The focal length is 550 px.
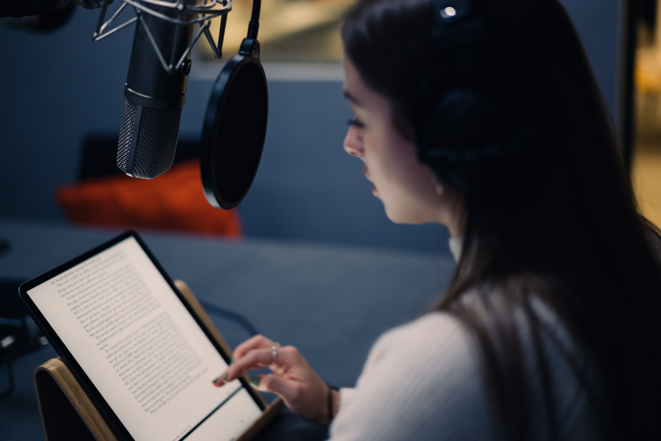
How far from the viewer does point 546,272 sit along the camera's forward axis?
473 millimetres

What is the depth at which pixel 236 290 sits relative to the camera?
119 centimetres

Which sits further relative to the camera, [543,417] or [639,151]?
[639,151]

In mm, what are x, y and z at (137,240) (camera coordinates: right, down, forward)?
(-264, 27, 753)

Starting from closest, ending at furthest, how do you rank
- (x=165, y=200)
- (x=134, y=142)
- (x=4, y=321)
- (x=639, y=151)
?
(x=134, y=142) < (x=4, y=321) < (x=165, y=200) < (x=639, y=151)

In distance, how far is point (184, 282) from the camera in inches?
48.6

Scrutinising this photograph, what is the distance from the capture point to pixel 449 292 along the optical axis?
0.49m

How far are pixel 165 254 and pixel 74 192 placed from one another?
0.86 m

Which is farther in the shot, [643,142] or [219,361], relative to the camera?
[643,142]

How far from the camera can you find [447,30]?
1.43 feet

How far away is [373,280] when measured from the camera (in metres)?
1.22

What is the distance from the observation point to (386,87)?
1.63 feet

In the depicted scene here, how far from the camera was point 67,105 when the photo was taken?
113 inches

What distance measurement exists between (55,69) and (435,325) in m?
2.95

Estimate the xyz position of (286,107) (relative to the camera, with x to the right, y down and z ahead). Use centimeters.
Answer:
(-20, -52, 254)

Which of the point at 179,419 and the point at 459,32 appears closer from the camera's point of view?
the point at 459,32

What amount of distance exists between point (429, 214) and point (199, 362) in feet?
1.19

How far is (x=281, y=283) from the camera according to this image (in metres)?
1.22

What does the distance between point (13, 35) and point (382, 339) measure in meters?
3.06

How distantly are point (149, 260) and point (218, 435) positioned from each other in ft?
0.82

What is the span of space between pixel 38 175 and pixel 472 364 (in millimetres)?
3106

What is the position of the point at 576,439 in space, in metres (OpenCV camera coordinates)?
(0.20, 0.18, 0.45)

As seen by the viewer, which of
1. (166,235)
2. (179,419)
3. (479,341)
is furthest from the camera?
(166,235)
